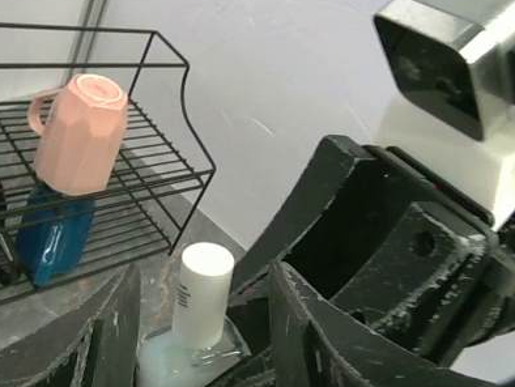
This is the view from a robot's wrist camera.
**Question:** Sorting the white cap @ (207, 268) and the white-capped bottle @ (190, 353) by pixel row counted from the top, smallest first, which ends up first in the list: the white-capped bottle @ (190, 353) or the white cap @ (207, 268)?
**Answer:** the white cap

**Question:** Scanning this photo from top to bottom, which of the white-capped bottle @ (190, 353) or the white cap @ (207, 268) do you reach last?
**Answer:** the white-capped bottle

